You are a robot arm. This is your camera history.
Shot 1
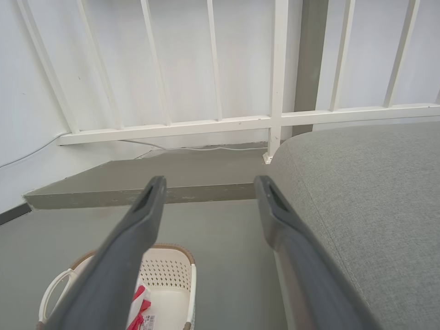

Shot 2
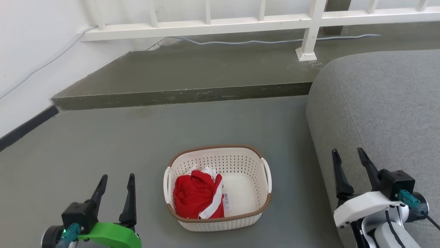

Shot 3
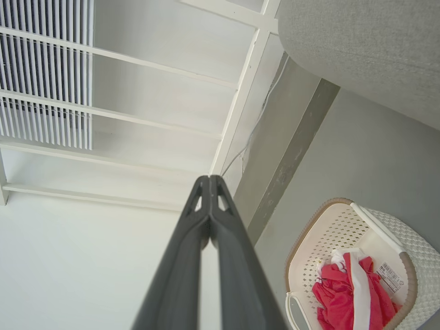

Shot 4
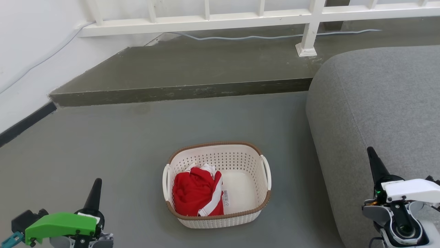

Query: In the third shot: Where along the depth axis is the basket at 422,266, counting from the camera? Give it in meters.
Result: 0.320 metres
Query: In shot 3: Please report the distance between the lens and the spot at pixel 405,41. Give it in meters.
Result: 0.174 metres
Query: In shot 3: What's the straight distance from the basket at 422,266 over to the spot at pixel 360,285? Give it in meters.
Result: 0.142 metres
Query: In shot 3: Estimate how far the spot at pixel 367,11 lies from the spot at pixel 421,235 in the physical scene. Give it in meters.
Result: 0.417 metres
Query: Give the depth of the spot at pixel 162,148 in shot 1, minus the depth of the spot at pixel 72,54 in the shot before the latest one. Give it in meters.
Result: 0.427 metres
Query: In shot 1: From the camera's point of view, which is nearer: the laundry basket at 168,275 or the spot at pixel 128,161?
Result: the laundry basket at 168,275
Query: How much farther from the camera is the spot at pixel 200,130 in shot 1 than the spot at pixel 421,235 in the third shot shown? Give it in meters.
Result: 0.416 metres
